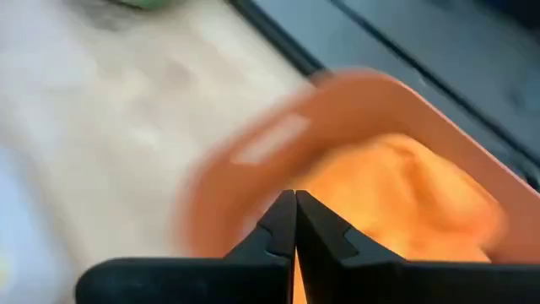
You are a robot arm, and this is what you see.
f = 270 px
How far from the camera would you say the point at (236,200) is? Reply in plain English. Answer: About 8.9 inches.
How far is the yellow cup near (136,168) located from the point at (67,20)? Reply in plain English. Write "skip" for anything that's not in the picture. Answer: skip
